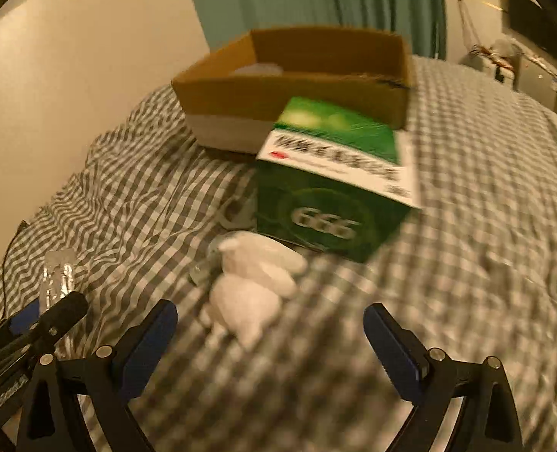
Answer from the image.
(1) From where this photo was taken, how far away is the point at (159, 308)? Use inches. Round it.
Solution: The camera is 4in from the point at (159, 308).
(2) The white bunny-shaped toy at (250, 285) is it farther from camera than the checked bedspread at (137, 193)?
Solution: No
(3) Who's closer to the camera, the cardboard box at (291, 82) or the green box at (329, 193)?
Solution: The closer one is the green box.
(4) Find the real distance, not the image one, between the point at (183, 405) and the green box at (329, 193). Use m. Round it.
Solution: I get 0.16m.
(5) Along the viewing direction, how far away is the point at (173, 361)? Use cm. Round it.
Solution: It's 13cm away.
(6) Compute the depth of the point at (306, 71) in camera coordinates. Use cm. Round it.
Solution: The camera is 29cm from the point at (306, 71).
